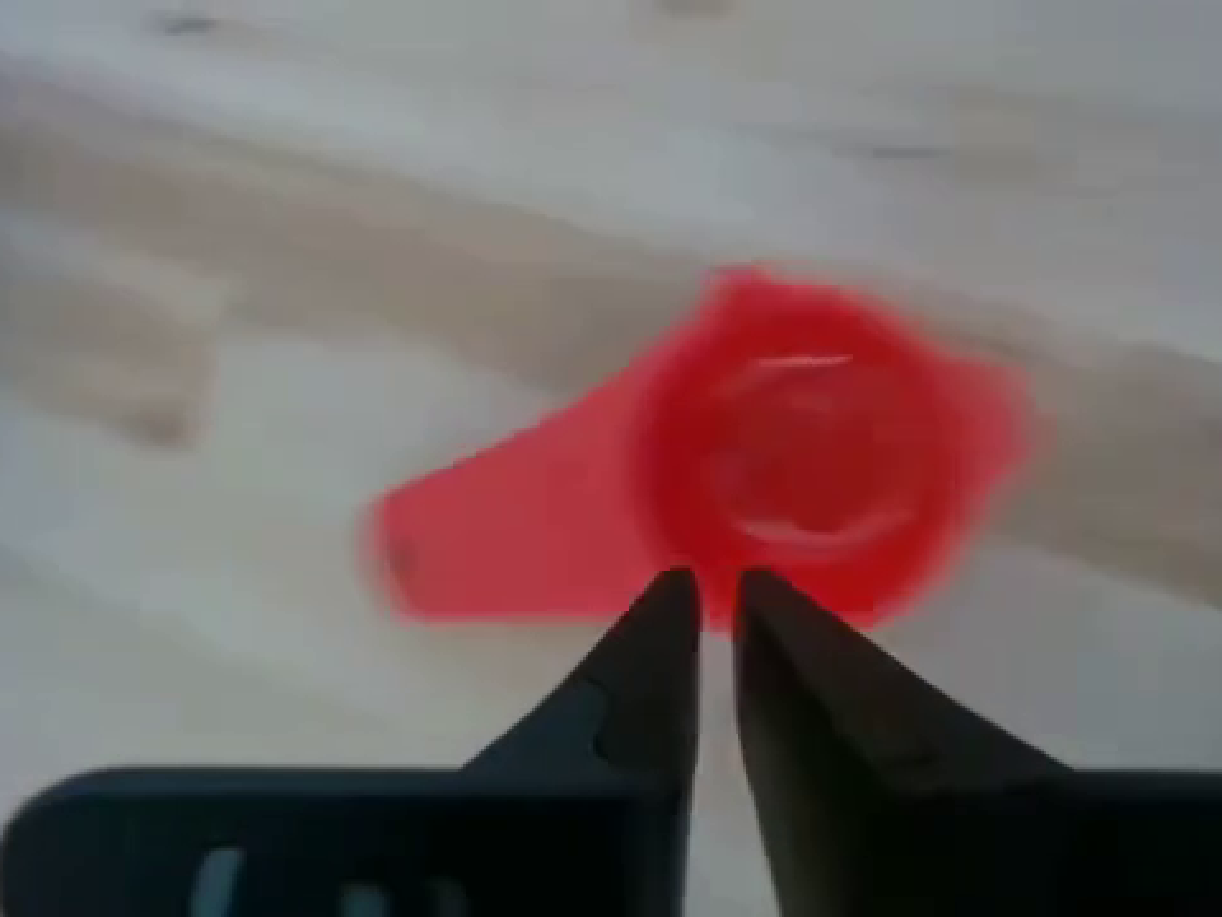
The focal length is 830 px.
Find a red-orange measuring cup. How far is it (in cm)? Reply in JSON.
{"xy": [795, 447], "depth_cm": 16.5}
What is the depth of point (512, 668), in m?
0.19
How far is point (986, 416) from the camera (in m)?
0.17
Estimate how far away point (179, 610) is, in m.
0.21
